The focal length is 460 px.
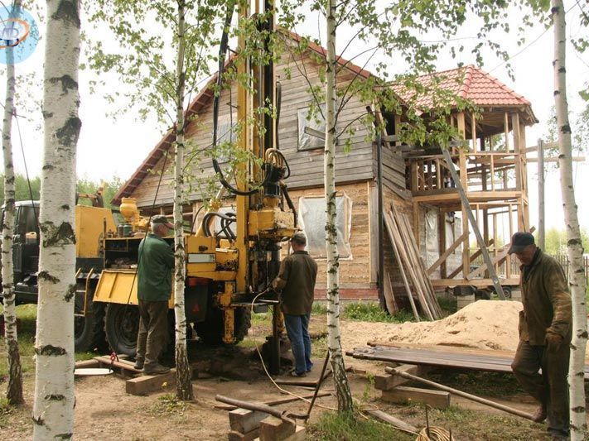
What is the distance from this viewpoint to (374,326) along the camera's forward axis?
1057cm

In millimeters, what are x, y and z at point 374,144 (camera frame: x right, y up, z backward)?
(2205, 2109, -12707)

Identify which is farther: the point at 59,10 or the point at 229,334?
the point at 229,334

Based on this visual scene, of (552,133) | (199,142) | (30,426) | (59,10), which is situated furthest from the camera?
(552,133)

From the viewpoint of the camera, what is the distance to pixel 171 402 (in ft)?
16.8

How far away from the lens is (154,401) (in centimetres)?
523

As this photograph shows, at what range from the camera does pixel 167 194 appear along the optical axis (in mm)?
17259

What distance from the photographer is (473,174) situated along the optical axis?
1611cm

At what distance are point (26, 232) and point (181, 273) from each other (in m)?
6.29

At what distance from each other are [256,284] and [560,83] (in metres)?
5.05

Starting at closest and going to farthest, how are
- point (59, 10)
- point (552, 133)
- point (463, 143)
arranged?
point (59, 10), point (463, 143), point (552, 133)

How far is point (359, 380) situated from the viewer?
629cm

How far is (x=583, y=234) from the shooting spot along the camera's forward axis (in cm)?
6588

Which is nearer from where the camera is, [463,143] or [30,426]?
[30,426]

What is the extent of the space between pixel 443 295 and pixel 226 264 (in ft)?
37.2

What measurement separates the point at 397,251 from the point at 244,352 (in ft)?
20.0

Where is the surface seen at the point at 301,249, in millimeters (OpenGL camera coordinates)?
(96, -412, -6542)

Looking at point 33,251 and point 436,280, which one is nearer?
point 33,251

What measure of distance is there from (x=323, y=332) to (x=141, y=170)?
37.1 feet

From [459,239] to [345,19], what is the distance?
32.7 feet

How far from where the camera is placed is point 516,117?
41.5 ft

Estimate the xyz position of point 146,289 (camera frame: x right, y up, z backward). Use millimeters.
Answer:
(-1874, -870, -5869)

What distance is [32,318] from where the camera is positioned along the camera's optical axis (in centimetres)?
1151
